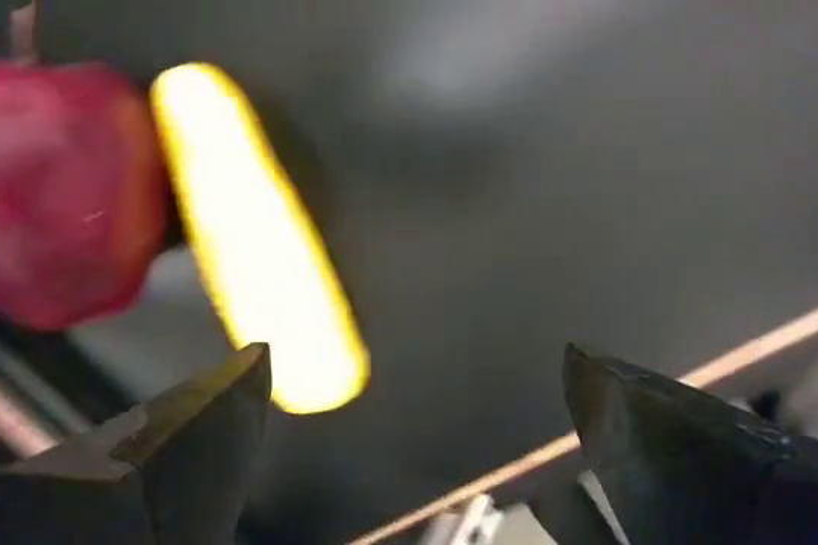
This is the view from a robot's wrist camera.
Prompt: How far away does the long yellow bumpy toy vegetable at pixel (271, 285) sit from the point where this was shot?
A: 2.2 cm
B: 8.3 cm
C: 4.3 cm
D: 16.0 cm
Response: D

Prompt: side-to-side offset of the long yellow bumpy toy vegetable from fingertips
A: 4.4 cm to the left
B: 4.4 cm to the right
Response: A

